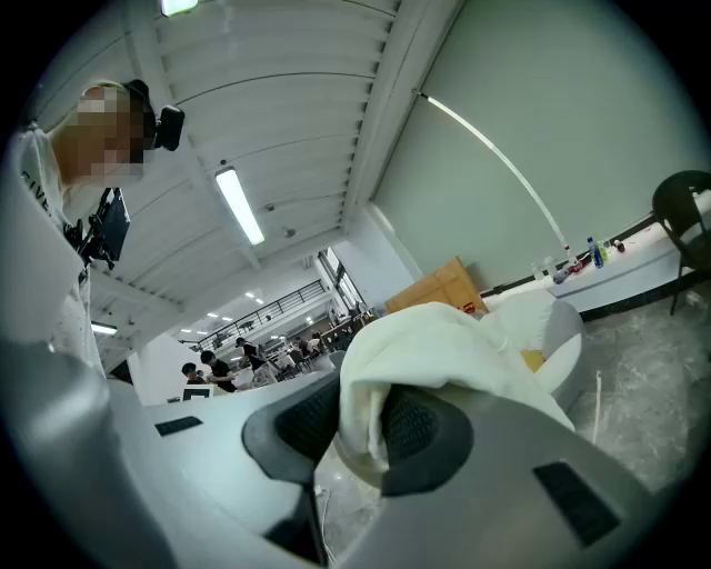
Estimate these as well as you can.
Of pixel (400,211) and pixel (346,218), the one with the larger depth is pixel (346,218).
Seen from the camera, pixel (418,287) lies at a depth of 2.49 meters.
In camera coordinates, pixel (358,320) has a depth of 3.79 meters.
